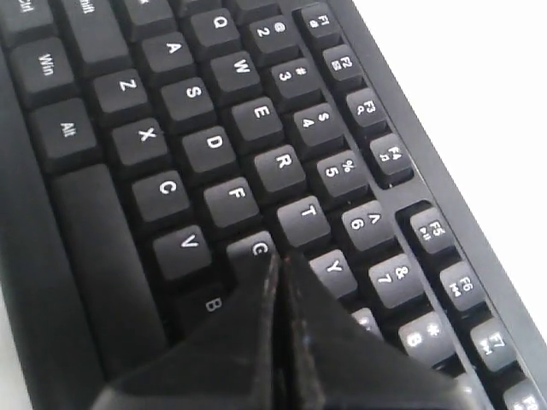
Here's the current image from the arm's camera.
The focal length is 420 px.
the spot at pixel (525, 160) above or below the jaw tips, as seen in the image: above
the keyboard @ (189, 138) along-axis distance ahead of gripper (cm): 3.2
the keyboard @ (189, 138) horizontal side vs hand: left
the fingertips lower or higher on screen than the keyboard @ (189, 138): lower
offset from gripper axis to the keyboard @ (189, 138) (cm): left: 2.8 / up: 4.1
